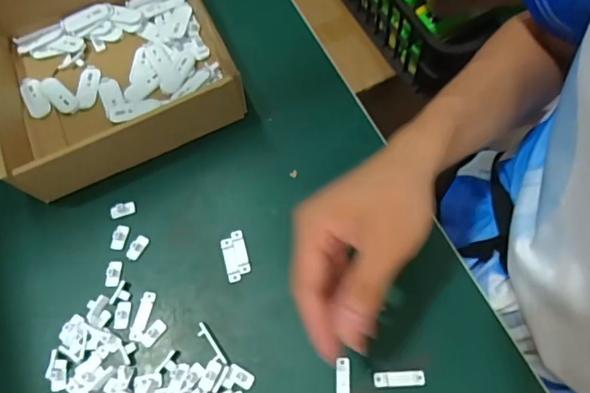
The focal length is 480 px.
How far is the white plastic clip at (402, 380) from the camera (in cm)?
35.5
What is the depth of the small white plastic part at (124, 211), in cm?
41.5
